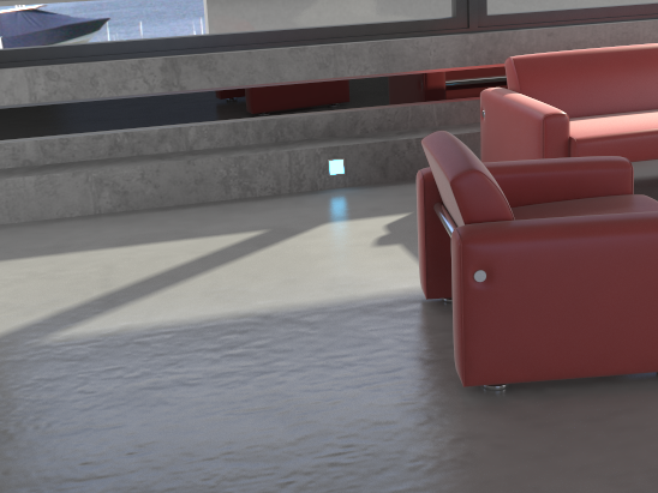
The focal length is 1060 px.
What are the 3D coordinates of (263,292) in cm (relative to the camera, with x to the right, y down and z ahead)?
(-34, 23, 552)

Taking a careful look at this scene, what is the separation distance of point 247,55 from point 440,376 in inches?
141

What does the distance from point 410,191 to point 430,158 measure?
252 centimetres

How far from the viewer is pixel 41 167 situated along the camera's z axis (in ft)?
23.5

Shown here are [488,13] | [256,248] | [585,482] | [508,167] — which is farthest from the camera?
[488,13]

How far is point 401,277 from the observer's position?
563 centimetres

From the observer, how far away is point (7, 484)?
150 inches

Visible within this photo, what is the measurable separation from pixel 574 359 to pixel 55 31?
448cm

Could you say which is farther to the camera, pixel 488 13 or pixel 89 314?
pixel 488 13

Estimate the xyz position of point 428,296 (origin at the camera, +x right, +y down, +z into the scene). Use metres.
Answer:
(0.48, 0.24, 5.19)

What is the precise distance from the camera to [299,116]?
7569 millimetres

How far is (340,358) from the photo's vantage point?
469 centimetres

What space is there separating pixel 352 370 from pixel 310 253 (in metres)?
1.61

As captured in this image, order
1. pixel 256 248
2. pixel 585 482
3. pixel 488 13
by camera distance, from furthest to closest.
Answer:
pixel 488 13 → pixel 256 248 → pixel 585 482

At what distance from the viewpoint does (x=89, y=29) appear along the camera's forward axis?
7201 millimetres

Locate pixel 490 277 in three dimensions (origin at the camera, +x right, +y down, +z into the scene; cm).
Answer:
(62, 12, 411)

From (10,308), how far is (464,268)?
2.55 meters

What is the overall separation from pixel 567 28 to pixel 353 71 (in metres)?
1.68

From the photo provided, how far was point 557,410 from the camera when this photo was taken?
4.11 m

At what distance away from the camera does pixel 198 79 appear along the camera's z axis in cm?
732

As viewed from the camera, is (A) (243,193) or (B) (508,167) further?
(A) (243,193)

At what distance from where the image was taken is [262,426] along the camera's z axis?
412 cm

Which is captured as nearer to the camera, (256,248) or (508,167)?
(508,167)
